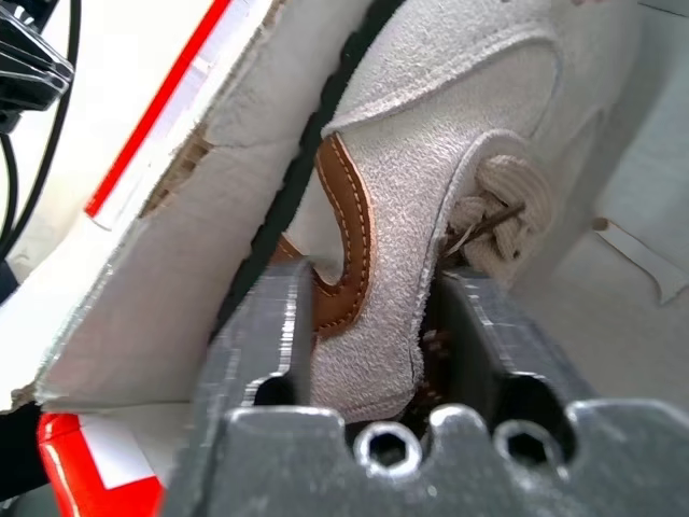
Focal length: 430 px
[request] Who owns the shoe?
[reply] The photo can't show who owns it.
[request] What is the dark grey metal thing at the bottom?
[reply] It is a gripper with two jaws.
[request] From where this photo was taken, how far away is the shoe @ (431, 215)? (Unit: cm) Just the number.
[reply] 8.6
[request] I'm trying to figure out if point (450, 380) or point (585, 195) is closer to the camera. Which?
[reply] point (450, 380)
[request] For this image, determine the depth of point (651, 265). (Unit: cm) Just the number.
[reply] 10.5
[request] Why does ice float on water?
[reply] Ice floats because it is less dense than liquid water.
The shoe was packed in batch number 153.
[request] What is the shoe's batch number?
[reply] Batch 153
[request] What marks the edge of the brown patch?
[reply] A line of stitching
